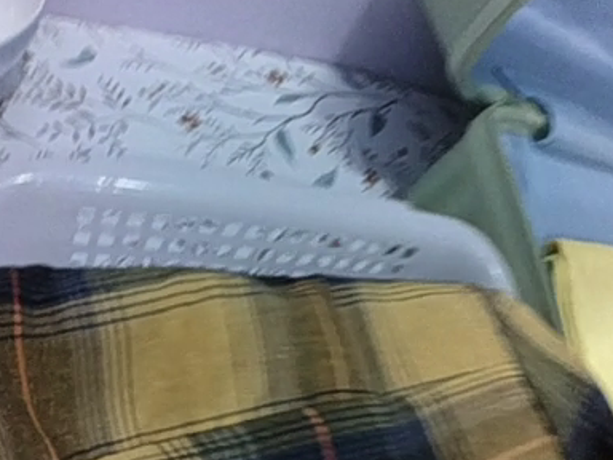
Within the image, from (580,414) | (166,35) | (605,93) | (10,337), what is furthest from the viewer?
(605,93)

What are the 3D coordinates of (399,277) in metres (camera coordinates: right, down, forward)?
(0.049, 0.025, 0.282)

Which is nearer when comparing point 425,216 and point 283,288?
point 283,288

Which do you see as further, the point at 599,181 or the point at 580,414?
the point at 599,181

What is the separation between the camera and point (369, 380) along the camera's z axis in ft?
0.571

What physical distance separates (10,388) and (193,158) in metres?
0.241

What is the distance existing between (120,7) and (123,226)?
0.230 meters

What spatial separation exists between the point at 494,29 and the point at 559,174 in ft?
0.430

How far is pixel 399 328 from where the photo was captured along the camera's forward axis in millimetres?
194

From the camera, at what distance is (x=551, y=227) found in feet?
1.122

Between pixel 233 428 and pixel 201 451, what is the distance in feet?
0.039

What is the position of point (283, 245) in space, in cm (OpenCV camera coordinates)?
(-1.0, 0.7, 24.5)

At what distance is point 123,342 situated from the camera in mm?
148

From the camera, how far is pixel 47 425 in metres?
0.127

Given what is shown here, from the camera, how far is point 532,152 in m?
0.356

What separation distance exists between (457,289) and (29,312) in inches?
6.30

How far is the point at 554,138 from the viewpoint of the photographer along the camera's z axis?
35.1 centimetres

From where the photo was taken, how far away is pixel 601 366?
0.302 meters

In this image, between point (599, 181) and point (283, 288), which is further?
point (599, 181)

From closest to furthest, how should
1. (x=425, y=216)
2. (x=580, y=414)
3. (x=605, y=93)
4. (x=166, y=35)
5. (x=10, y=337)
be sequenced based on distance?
(x=10, y=337) → (x=580, y=414) → (x=425, y=216) → (x=166, y=35) → (x=605, y=93)

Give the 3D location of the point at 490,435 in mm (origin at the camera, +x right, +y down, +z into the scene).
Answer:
(63, 69, 169)

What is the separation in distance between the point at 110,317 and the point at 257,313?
4.8 centimetres

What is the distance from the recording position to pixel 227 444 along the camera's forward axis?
149 millimetres
